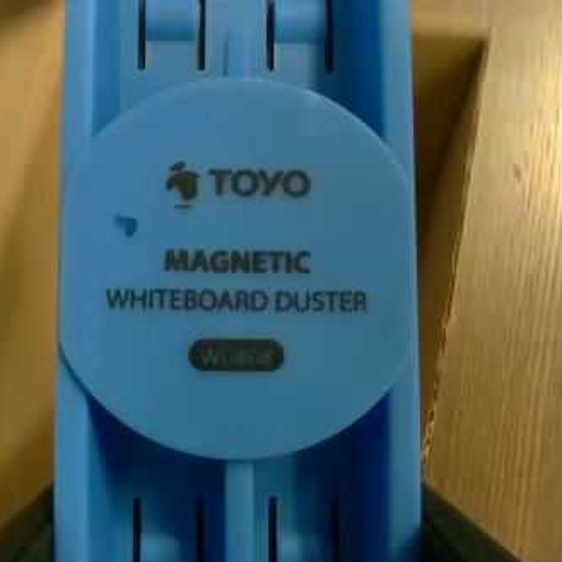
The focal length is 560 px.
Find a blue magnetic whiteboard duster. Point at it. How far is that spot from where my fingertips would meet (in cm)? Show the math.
Where the fingertips would meet: at (238, 505), depth ≈ 9.5 cm
Blue magnetic whiteboard duster: at (240, 409), depth ≈ 7.4 cm
Forward = object depth - fingertip depth = 7.4 - 9.5 = -2.1 cm
Right of the fingertips ≈ 0.0 cm
Down from the fingertips ≈ -2.0 cm
Straight-line distance = sqrt(forward^2 + right^2 + down^2) = sqrt((-2.1)^2 + 0.0^2 + (-2.0)^2) = 2.9 cm
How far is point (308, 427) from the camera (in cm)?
7.4
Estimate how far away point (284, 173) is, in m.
0.076
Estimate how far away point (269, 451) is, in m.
0.074
